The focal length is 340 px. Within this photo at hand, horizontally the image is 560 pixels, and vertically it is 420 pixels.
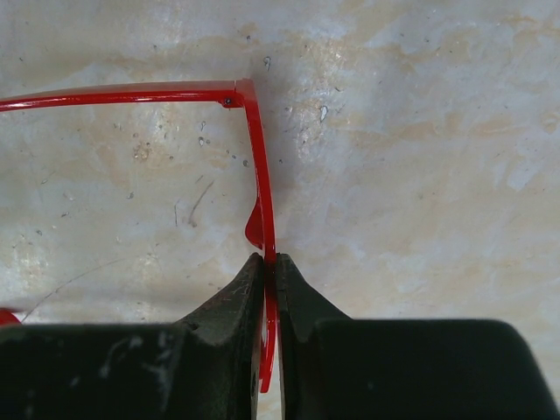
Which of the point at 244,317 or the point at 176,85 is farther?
the point at 176,85

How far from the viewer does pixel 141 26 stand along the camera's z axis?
12.0 centimetres

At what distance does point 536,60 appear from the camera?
0.448ft

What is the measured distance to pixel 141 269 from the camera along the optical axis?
0.177 meters

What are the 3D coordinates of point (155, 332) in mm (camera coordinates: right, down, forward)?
(-12, 12, 33)

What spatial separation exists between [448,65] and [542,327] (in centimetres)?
19.9

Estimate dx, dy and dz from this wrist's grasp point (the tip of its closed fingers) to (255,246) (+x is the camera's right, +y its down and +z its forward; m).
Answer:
(-0.009, -0.003, 0.023)

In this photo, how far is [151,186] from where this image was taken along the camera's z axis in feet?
0.503

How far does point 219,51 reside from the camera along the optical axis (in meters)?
0.126

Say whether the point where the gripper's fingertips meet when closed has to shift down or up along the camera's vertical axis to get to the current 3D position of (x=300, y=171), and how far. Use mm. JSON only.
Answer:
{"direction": "up", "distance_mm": 39}

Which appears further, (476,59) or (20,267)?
(20,267)

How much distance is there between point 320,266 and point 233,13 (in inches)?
4.92

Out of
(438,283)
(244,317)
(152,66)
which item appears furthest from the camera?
(438,283)

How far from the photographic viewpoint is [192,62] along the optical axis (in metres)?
0.128

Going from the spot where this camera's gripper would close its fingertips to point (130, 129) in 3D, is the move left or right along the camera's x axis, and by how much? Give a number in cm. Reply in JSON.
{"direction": "left", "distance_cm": 5.7}

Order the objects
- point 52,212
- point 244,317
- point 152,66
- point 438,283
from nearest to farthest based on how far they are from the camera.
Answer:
1. point 244,317
2. point 152,66
3. point 52,212
4. point 438,283

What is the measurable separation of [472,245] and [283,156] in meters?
0.118

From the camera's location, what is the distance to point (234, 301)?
0.091 m

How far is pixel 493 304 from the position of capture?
21.3 centimetres

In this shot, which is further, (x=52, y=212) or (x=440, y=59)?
(x=52, y=212)

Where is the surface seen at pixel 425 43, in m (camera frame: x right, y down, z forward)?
(0.056, -0.065, 0.130)

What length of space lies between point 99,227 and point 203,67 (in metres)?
0.090

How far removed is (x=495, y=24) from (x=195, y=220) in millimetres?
148

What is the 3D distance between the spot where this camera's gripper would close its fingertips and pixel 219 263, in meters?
0.042

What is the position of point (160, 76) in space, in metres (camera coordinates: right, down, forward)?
(-0.045, -0.052, 0.129)

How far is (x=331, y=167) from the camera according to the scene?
0.155 metres

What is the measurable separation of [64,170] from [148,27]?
71mm
